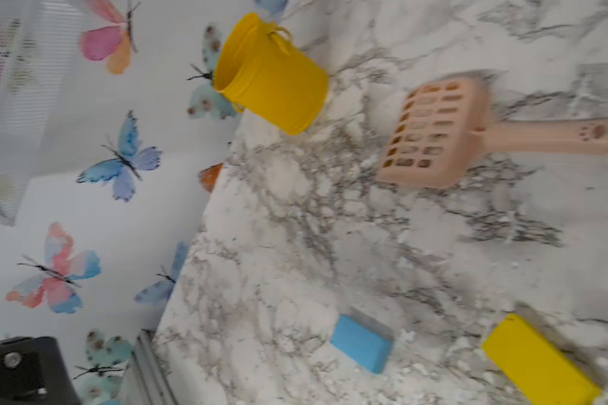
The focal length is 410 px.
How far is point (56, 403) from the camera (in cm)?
15.9
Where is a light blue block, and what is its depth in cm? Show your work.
Location: (355, 339)
Endpoints: (334, 329), (386, 359)
Size in pixels = √((386 − 334)² + (359 − 329)²) = 60 px
Physical size ≈ 5.6 cm
Distance from the camera = focal length × physical size / size in pixels = 410 × 5.6 / 60 = 38.3 cm
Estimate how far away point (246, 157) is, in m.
0.653
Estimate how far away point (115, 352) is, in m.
0.812
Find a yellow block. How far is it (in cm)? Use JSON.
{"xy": [522, 352], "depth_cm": 25.8}
